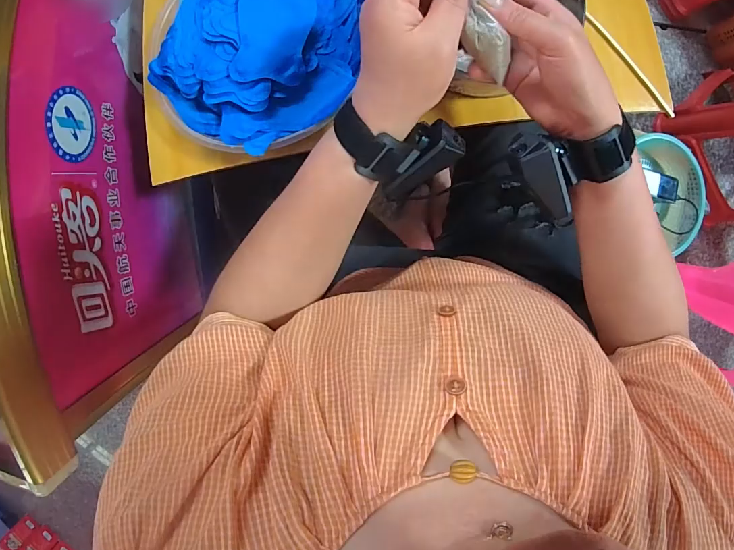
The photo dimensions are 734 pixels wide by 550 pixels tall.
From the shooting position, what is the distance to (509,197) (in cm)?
42.8

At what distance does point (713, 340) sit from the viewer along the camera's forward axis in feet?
2.822

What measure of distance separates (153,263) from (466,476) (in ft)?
1.631

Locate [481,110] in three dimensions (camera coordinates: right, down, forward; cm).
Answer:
(11.1, -15.9, 37.0)

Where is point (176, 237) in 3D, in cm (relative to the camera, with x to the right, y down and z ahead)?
(-29.9, -5.5, 60.2)

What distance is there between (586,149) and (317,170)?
187 millimetres

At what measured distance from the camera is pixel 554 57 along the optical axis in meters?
0.214

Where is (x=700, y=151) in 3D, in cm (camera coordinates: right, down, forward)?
(73.4, -25.9, 66.2)

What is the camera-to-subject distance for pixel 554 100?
0.245 metres

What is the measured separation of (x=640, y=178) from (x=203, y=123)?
0.383 m

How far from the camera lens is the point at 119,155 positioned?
449mm

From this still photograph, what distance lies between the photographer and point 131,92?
1.511 feet

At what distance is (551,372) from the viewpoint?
23.8cm

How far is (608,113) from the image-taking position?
0.229 m

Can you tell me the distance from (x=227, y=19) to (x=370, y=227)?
319mm

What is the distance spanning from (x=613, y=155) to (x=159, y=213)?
0.562 m

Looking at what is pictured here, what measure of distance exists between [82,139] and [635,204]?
21.70 inches

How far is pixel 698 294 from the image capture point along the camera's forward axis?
2.144 feet
